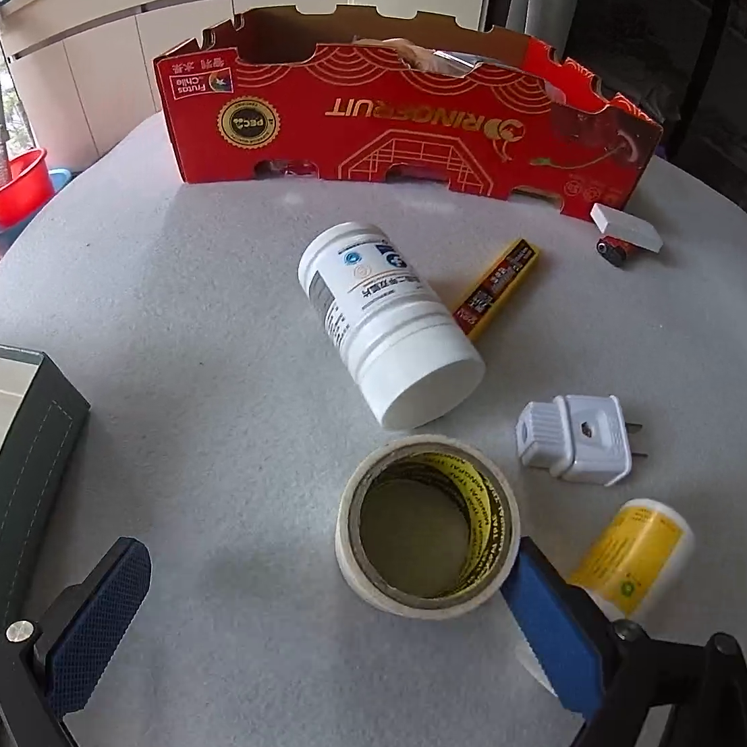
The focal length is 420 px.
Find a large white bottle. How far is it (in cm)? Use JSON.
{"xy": [388, 321], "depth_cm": 11.8}
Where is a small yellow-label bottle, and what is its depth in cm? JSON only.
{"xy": [631, 557], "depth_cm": 9.0}
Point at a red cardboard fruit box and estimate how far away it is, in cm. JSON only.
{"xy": [401, 132], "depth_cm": 18.1}
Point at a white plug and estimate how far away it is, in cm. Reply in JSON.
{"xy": [577, 439], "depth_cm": 12.3}
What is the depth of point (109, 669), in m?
0.104
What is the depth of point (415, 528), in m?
0.127
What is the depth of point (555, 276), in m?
0.181
